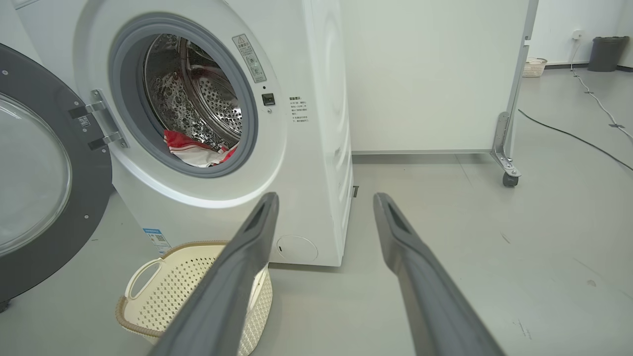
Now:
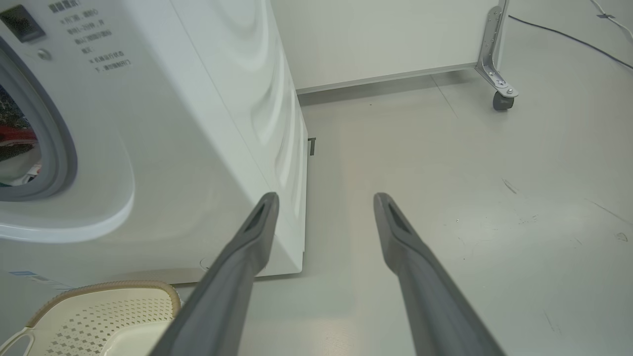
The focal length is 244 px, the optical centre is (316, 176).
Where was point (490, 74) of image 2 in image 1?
[501, 159]
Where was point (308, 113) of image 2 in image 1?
[357, 169]
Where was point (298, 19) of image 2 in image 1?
[359, 105]
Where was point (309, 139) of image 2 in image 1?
[354, 186]
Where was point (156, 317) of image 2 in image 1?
hidden
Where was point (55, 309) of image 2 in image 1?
[178, 253]
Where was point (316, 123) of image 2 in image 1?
[362, 177]
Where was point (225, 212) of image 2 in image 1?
[312, 202]
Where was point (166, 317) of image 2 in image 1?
hidden
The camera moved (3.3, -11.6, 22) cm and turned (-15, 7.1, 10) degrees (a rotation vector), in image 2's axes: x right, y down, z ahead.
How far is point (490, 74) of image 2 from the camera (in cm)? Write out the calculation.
Same point in image 1: (501, 159)
Lens distortion: small
With the camera's turn undone = (501, 159) rotated by (15, -7.1, -10) degrees = (457, 67)
Shift in x = 457 - 490 = -33 px
Pixels from centre = 457 - 316 = 141 px
Depth = (focal length × move right - pixels from centre × move ahead) / shift = (244 × 3.3 - 141 × 22) / (-33) = (805.2 - 3102) / (-33) = -2296.8 / (-33) = 69.6 cm
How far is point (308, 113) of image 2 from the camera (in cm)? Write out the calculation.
Same point in image 1: (357, 169)
Lens distortion: small
With the camera's turn undone = (357, 169) rotated by (15, -7.1, -10) degrees = (320, 99)
Shift in y = 99 - 113 = -14 px
Pixels from centre = 99 - 176 = -77 px
Depth = (focal length × move down - pixels from centre × move ahead) / shift = (244 × (-11.6) - (-77) × 22) / (-14) = (-2830.4 - (-1694)) / (-14) = -1136.4 / (-14) = 81.2 cm
